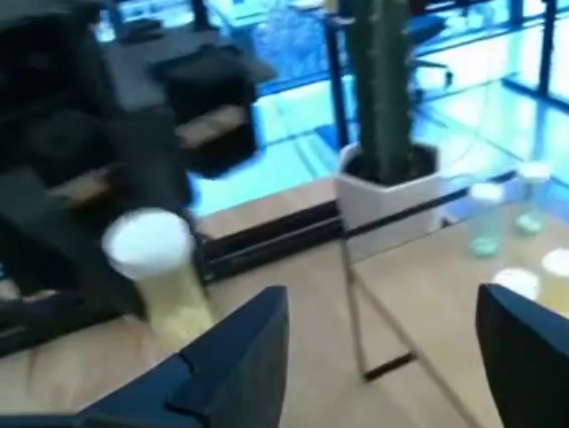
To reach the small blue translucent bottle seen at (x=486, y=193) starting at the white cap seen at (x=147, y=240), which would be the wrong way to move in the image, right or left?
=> left
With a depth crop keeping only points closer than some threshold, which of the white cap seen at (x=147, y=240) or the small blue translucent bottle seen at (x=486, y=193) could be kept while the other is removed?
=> the white cap
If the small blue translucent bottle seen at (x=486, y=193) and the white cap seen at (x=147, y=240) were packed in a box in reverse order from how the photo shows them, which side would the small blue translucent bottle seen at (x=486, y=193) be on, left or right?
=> left
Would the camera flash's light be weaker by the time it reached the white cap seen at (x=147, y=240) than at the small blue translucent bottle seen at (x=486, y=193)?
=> no
